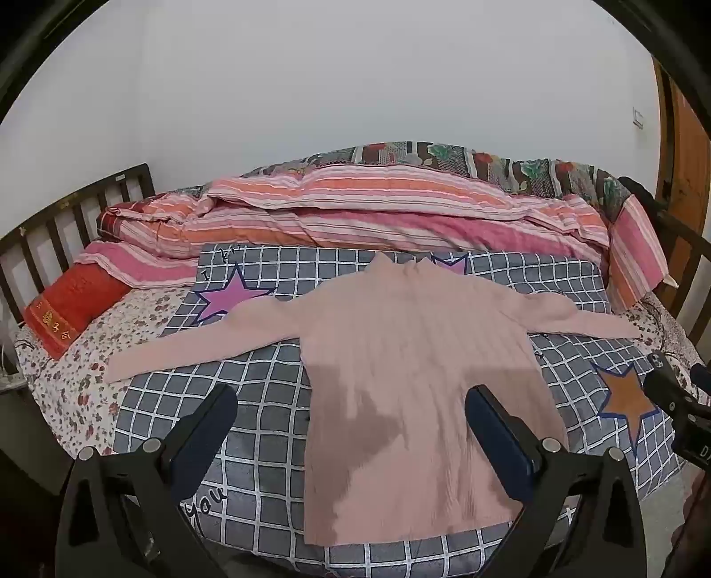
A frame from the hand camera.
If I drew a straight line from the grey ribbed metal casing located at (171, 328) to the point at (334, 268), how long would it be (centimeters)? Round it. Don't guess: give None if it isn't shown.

None

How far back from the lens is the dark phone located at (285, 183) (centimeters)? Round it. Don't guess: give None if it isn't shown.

None

